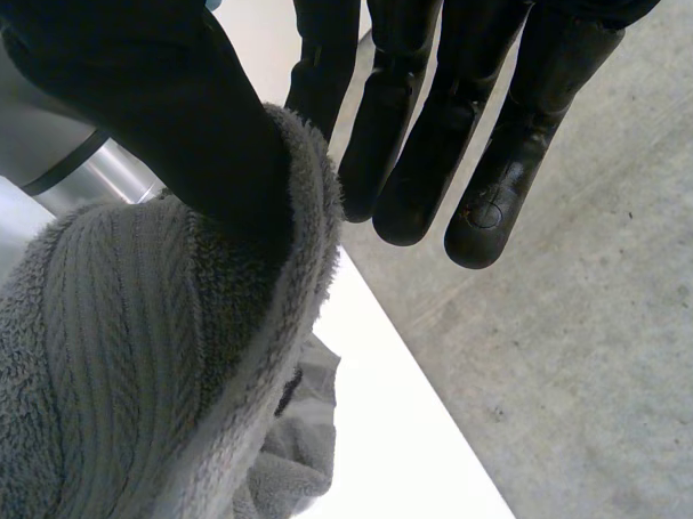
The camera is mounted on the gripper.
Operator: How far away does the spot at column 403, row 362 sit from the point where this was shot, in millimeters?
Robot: 805 mm
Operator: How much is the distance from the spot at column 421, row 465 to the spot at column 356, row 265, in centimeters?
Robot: 41.9 cm
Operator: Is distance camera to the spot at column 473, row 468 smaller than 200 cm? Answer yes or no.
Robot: yes
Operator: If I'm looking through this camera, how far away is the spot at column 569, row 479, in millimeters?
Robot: 693 mm
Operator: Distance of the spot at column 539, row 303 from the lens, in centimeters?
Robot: 74.2 cm
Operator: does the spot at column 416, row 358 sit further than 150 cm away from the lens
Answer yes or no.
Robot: no
